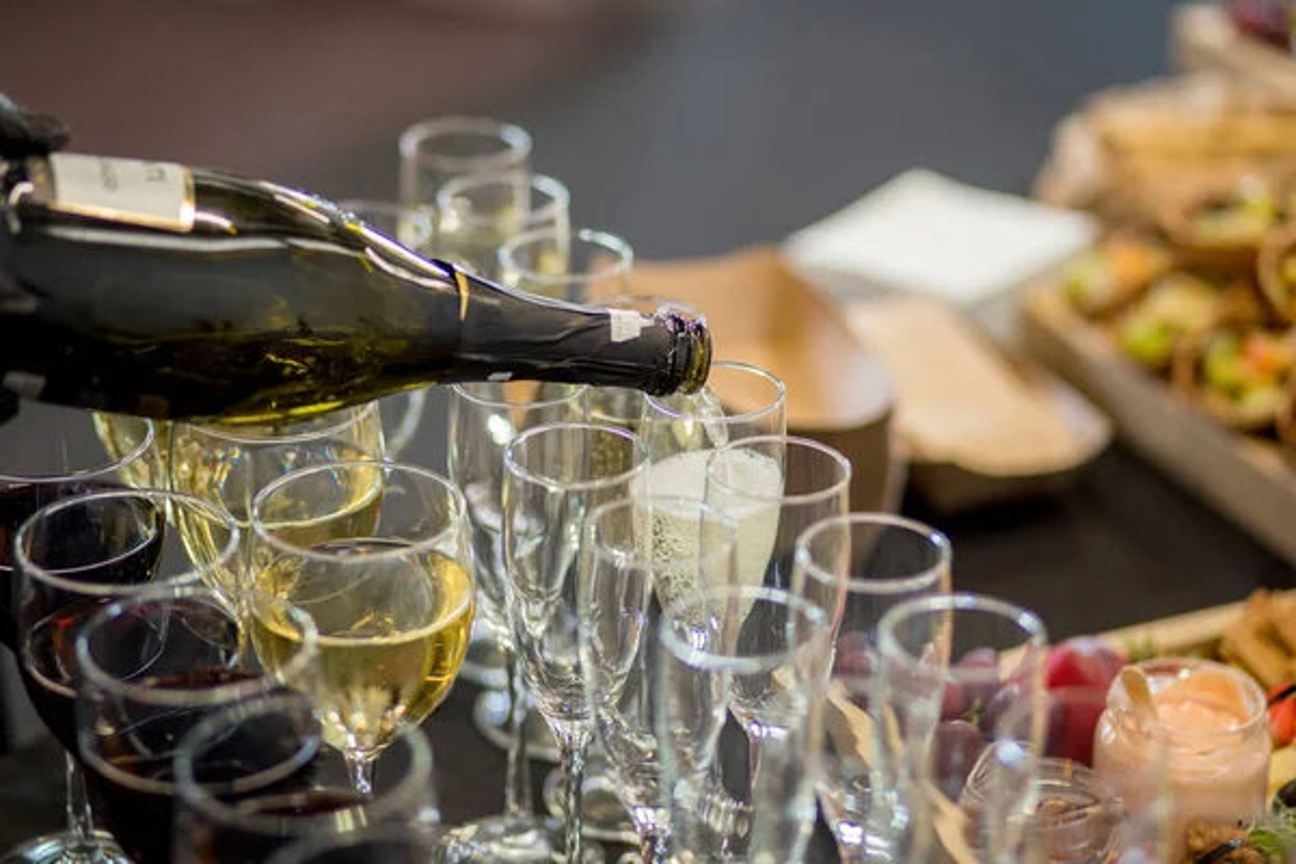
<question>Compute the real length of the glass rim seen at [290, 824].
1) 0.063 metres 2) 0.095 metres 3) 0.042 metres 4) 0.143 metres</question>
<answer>1</answer>
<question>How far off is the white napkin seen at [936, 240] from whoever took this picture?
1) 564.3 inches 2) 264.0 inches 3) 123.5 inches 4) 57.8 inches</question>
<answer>4</answer>
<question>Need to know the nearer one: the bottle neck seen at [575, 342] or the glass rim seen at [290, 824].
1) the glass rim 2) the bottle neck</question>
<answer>1</answer>
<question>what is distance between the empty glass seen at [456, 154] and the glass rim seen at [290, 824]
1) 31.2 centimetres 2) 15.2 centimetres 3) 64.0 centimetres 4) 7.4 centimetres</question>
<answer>3</answer>
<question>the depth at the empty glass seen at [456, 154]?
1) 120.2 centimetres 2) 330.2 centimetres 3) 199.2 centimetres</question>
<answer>1</answer>
